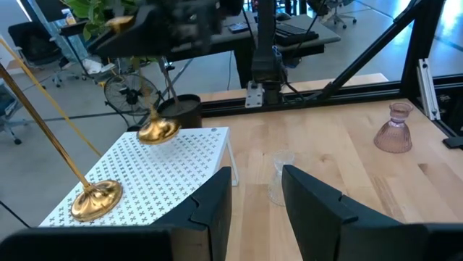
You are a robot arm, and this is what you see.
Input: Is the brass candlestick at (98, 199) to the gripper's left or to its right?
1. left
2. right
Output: 1. left
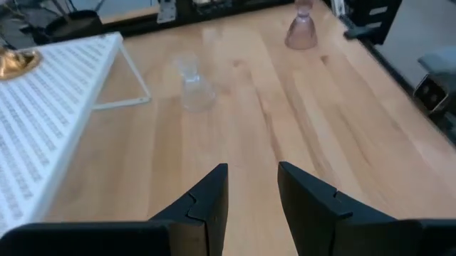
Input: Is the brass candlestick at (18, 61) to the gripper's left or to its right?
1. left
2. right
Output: 1. left
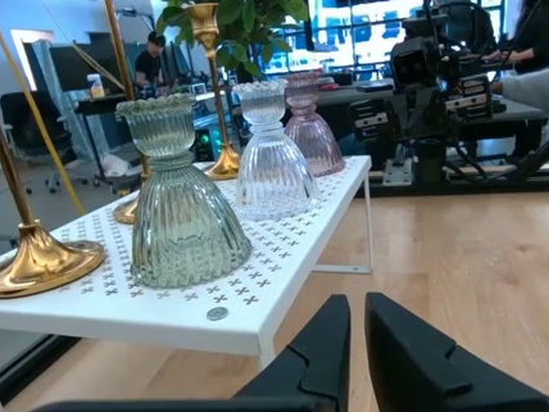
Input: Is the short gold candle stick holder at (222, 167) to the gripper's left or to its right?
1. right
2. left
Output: 2. left
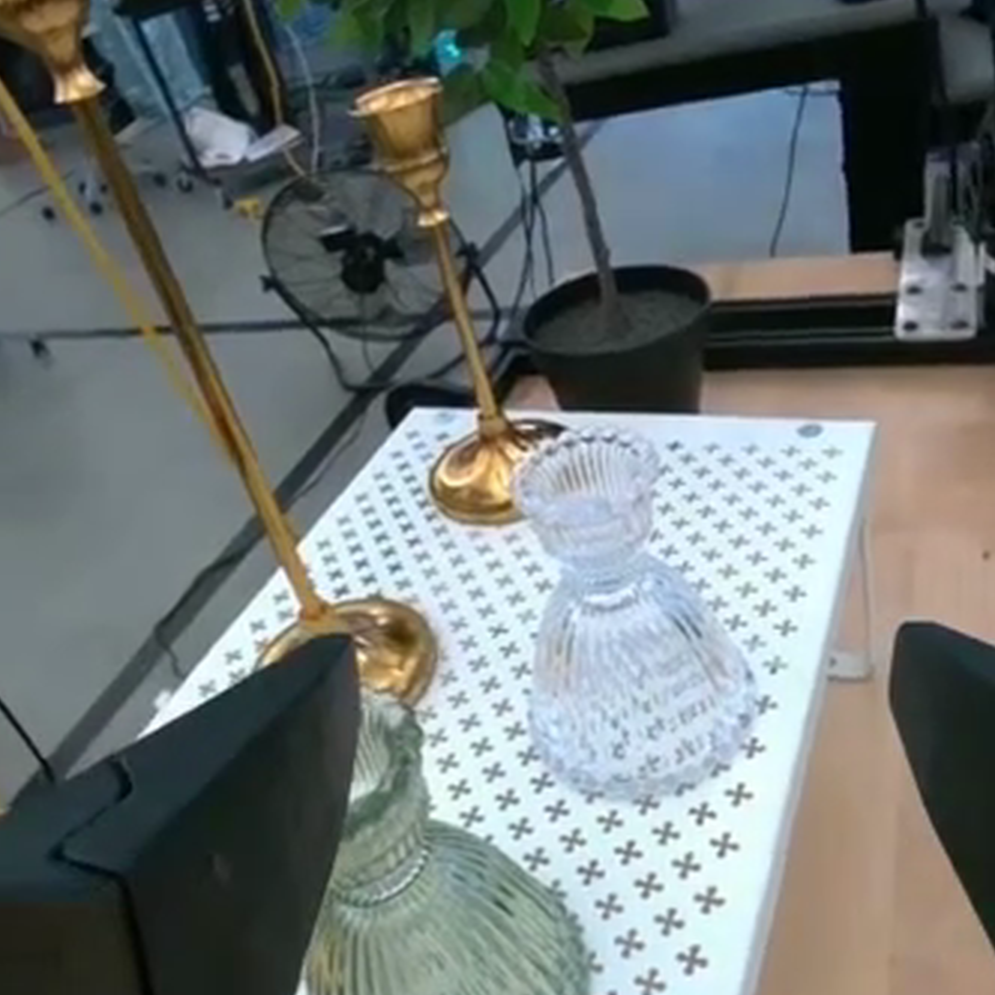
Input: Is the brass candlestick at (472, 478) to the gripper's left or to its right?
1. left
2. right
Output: 1. left
